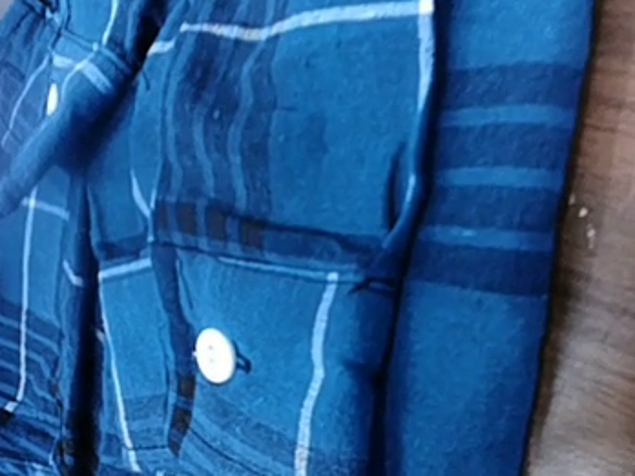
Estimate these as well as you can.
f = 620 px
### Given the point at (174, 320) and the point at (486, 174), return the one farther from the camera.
The point at (174, 320) is farther.

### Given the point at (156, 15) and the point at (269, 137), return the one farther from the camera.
The point at (156, 15) is farther.

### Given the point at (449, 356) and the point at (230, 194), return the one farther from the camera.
The point at (230, 194) is farther.

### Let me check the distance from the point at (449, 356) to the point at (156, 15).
Straight line: 116 millimeters.

